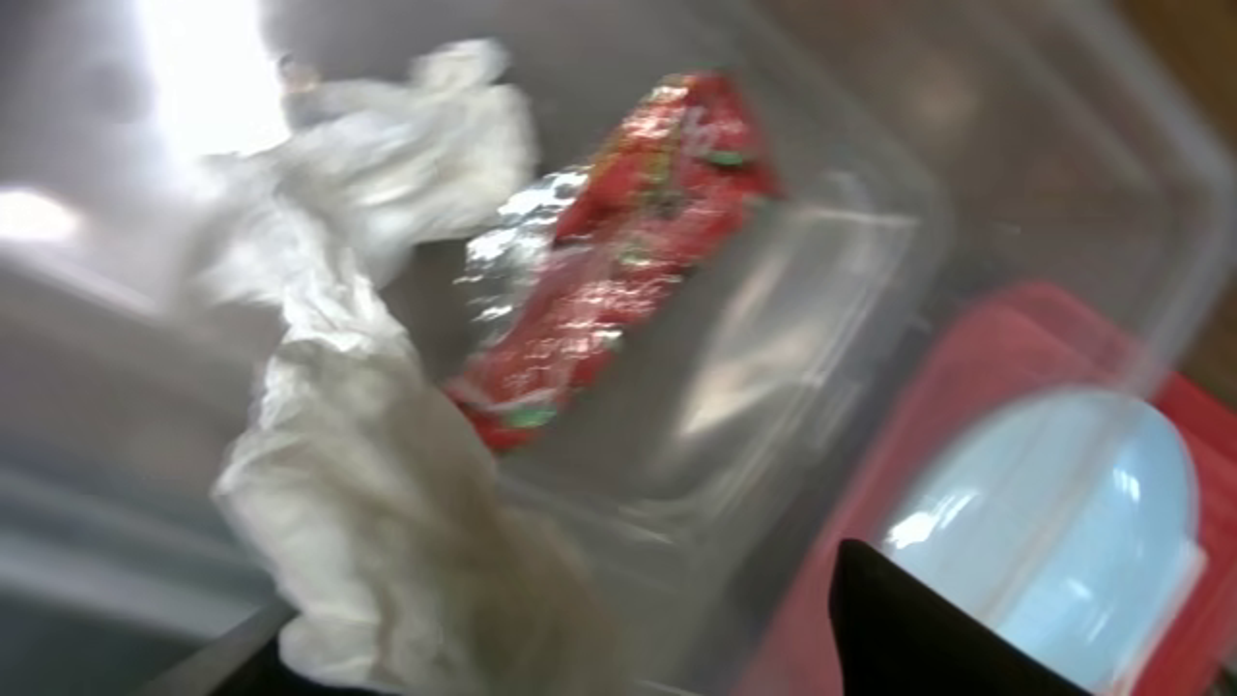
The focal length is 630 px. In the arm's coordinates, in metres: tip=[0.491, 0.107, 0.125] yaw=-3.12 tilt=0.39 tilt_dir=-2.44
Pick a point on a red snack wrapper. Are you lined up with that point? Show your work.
Red snack wrapper: at (619, 254)
Going straight down, the gripper lands at: (508, 383)
Gap right in the picture: about 0.035 m
Gap up in the picture: about 0.041 m
Picture right, in the arm's axes = (cos(yaw), sin(yaw)) = (cos(-3.12), sin(-3.12)) = (-1.000, -0.022)
Picture up, in the arm's axes = (-sin(yaw), cos(yaw)) = (0.022, -1.000)
Move = gap right * picture right + gap up * picture up = 0.035 * (-1.000, -0.022) + 0.041 * (0.022, -1.000) = (-0.034, -0.042) m
New position = tip + move = (0.491, 0.107) + (-0.034, -0.042) = (0.457, 0.065) m
Length of the move = sqrt((-0.034)^2 + (-0.042)^2) = 0.054 m
Lined up (within 0.02 m)? 0.054 >= 0.02, so no
